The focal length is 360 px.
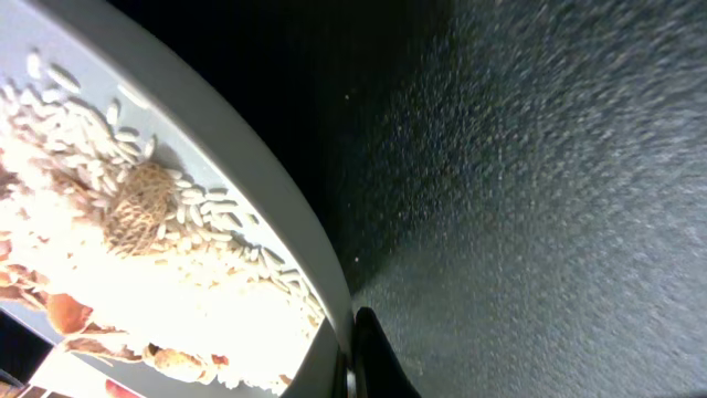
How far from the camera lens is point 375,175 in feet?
0.288

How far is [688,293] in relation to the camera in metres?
0.083

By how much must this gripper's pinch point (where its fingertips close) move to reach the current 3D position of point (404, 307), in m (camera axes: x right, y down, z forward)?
(0.017, 0.001, 0.022)

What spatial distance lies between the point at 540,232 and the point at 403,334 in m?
0.064

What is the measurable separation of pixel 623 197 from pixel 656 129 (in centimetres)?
1.5

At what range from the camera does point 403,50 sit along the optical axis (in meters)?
0.067

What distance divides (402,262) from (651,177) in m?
0.060

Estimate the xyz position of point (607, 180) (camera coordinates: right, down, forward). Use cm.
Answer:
(5.1, -0.4, 7.1)

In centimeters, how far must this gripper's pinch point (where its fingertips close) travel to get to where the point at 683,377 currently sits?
9.6

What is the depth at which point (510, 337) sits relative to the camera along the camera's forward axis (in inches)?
4.33

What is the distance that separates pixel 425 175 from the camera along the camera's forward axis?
0.083m

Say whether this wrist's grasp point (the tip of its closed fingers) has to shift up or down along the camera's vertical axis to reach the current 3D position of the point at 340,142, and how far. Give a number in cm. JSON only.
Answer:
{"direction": "up", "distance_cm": 4.7}

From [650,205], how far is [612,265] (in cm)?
1.9

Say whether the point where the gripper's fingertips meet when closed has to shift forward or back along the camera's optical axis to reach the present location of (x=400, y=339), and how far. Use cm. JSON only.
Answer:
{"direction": "forward", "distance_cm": 3.3}

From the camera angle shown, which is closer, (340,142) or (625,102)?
(625,102)

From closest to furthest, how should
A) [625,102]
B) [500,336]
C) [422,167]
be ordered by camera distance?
[625,102] → [422,167] → [500,336]

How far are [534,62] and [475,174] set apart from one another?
1.00 inches

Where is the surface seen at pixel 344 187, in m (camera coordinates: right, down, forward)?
(-0.003, -0.003, 0.094)

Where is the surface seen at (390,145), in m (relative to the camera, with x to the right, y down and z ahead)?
(0.008, -0.012, 0.081)

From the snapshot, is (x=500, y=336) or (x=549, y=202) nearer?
(x=549, y=202)

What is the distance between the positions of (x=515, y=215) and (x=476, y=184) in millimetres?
12

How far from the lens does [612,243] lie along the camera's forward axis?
80 millimetres

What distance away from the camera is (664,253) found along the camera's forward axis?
78mm

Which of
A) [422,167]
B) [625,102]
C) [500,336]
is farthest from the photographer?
[500,336]

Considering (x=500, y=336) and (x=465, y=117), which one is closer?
(x=465, y=117)

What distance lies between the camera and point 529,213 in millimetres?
81

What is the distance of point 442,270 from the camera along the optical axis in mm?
101
